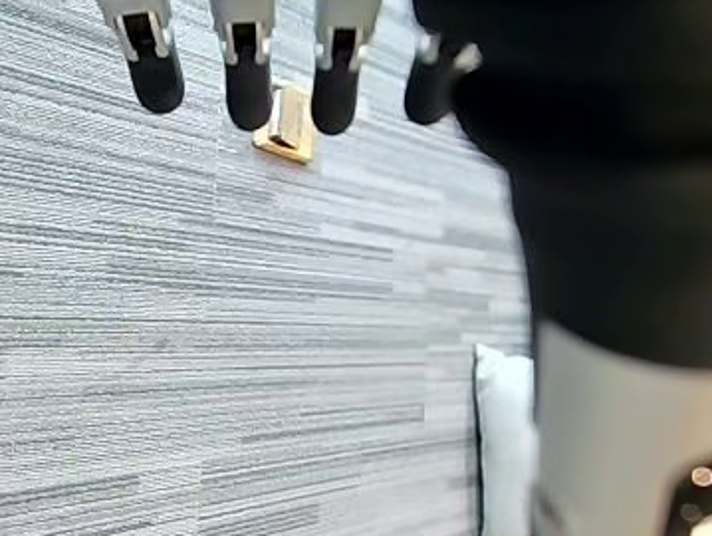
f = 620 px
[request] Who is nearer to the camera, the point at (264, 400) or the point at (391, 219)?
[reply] The point at (264, 400), it seems.
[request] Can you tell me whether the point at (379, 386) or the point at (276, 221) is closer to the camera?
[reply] Looks like the point at (276, 221).
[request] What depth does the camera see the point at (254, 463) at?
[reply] The camera is 804mm from the point at (254, 463).
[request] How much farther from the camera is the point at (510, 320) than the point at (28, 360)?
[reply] 600mm more distance.
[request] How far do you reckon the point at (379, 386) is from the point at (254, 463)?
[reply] approx 232mm
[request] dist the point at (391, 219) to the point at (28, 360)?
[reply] Just about 541mm.
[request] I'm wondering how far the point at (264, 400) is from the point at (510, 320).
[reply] About 573mm apart.
